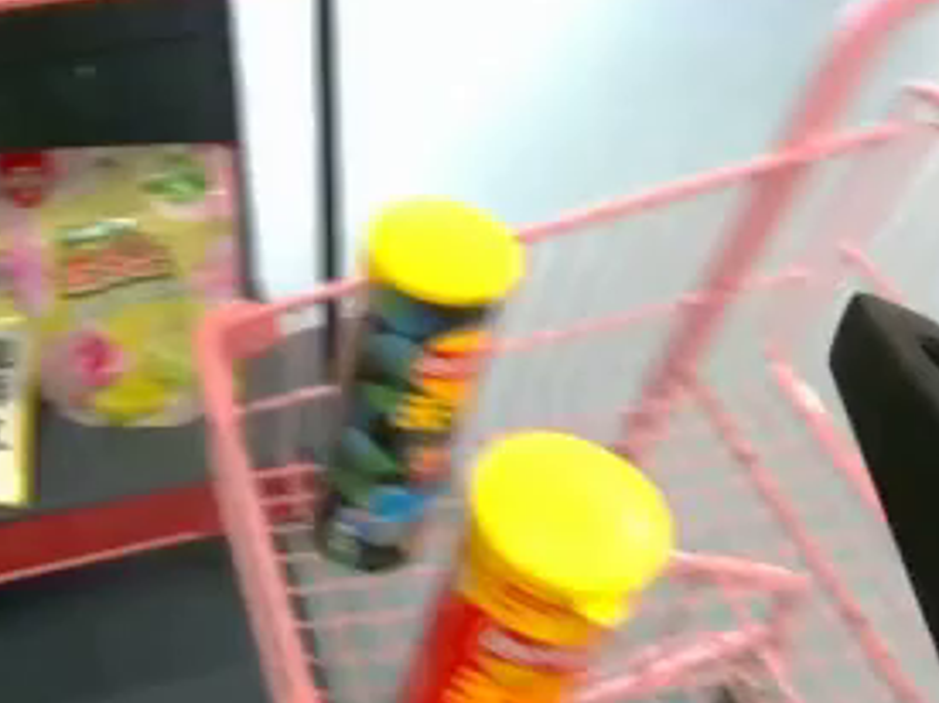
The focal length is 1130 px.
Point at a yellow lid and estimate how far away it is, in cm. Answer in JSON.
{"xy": [445, 254], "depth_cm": 49.2}
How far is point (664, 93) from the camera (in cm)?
217.7
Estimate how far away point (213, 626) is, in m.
1.13
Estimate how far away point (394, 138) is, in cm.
208.2
